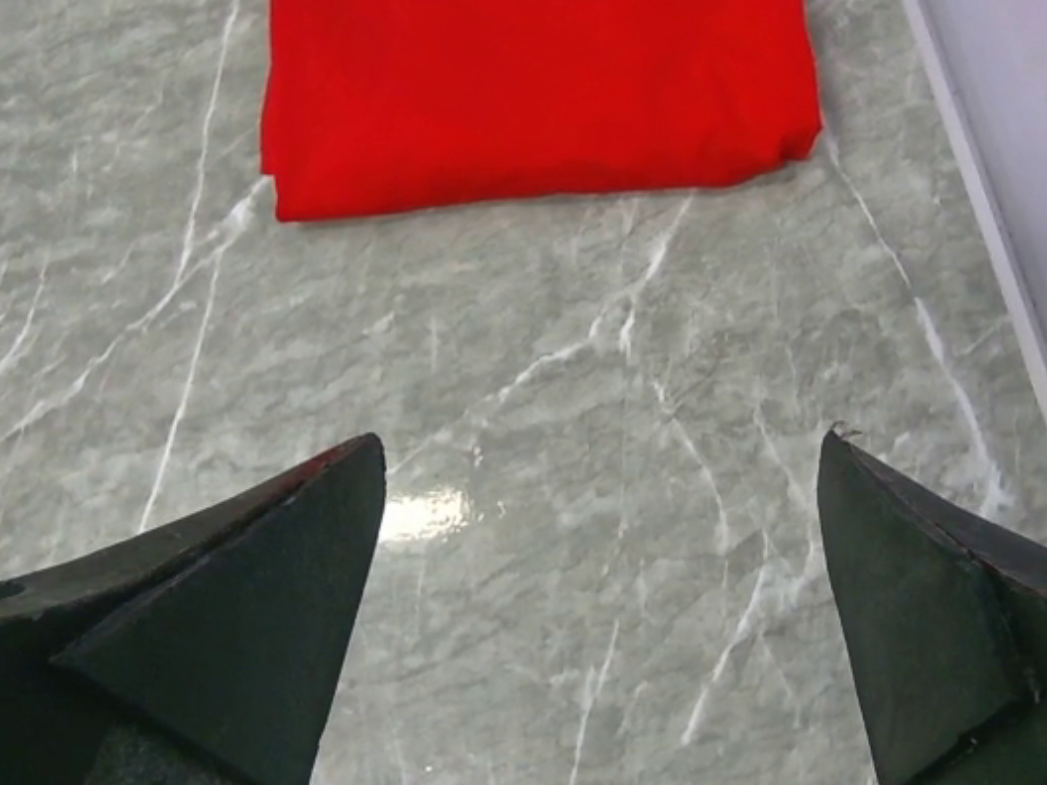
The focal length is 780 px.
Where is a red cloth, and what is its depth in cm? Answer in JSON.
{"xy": [478, 42], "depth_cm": 38.6}
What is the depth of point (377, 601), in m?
0.357
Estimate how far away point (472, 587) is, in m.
0.355
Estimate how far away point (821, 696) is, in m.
0.333
